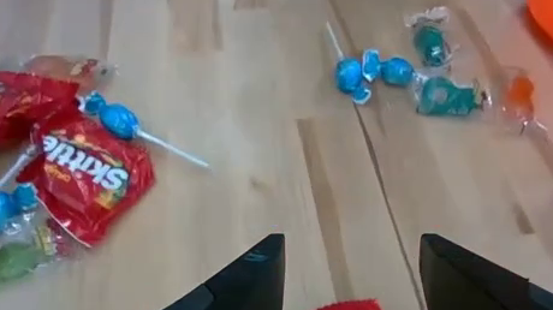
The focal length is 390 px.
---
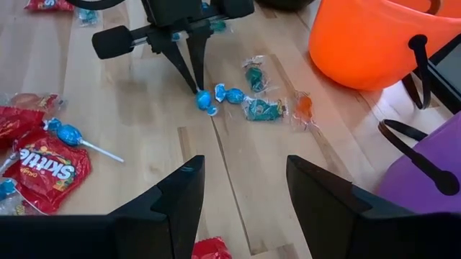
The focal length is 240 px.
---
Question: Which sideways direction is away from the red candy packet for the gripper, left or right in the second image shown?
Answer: right

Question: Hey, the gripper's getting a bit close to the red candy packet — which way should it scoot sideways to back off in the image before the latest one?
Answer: right

